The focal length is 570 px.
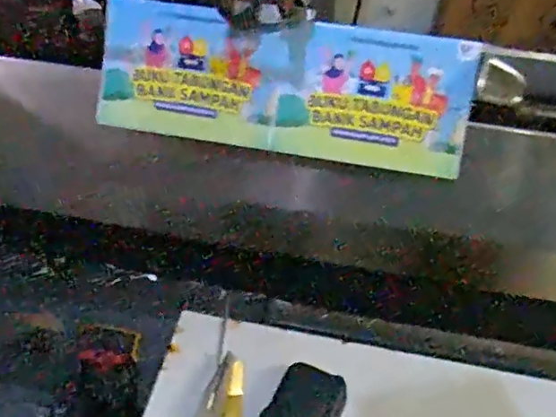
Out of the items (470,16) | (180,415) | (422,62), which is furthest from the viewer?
(470,16)

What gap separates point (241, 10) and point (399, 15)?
61.9 cm

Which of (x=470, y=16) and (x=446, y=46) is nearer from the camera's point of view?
(x=446, y=46)

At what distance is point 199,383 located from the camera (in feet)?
1.43

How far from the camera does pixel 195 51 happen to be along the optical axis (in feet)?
1.58

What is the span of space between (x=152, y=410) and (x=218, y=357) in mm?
65

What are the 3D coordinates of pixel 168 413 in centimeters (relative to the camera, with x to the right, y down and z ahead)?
(-8.1, 15.2, 41.6)

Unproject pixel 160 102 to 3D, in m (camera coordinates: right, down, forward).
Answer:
(-0.102, -0.093, 0.495)

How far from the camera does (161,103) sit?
1.625ft

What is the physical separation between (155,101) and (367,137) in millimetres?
186

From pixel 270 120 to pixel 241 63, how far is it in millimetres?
54

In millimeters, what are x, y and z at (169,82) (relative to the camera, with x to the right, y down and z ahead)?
(-94, -110, 491)

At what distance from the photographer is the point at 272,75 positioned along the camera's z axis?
0.47 metres

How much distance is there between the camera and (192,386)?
432 mm

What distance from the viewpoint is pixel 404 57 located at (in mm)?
461

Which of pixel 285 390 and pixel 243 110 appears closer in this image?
pixel 285 390

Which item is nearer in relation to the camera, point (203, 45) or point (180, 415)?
point (180, 415)

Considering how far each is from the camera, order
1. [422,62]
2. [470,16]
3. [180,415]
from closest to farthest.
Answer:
1. [180,415]
2. [422,62]
3. [470,16]

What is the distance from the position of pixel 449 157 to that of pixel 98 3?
330 mm

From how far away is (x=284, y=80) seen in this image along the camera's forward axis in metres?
0.47

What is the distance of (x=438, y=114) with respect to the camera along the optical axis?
463mm

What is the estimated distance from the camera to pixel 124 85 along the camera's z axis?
1.627 feet

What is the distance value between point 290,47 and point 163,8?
0.373ft
